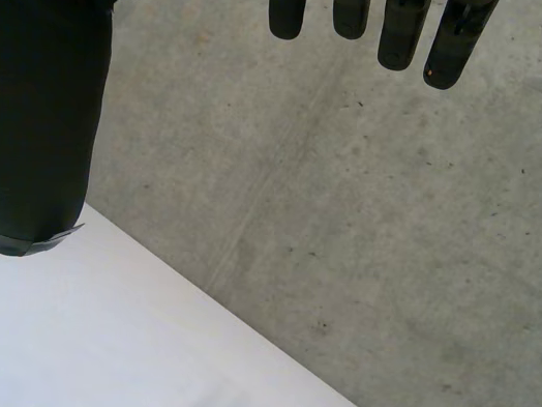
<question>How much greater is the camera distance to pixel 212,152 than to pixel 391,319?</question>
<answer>The gap is 10.2 cm.</answer>
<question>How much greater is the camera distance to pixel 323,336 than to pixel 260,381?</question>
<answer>The gap is 11.3 cm.</answer>
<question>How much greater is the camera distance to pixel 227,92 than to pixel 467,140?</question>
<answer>The gap is 12.4 cm.</answer>
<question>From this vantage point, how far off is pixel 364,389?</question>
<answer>It's roughly 66.5 cm from the lens.</answer>
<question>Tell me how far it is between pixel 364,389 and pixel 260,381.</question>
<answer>About 19.5 cm apart.</answer>
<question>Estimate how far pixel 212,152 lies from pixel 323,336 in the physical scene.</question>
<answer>About 37.6 cm.</answer>
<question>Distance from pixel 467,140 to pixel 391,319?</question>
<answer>That's roughly 30.5 cm.</answer>
